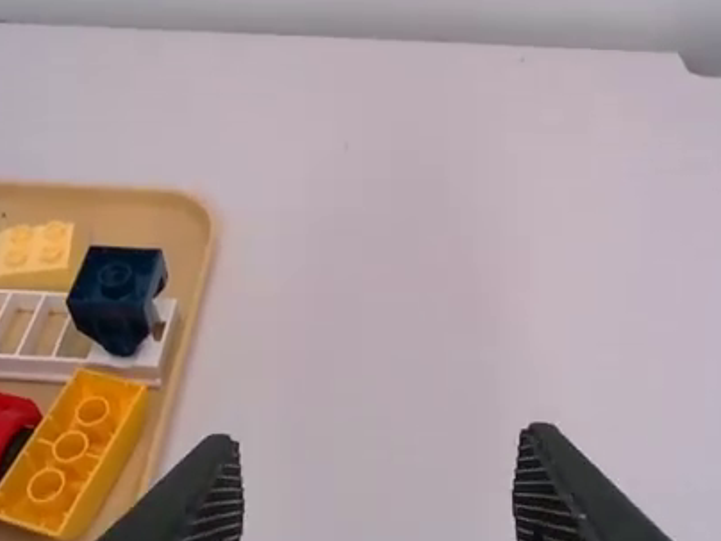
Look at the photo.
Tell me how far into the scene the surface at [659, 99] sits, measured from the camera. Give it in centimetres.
approximately 47.4 cm
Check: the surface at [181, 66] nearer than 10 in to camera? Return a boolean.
false
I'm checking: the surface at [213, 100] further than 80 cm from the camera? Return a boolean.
false
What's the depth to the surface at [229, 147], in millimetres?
approximately 432 mm
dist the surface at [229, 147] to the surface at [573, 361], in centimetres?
approximately 24.0 cm
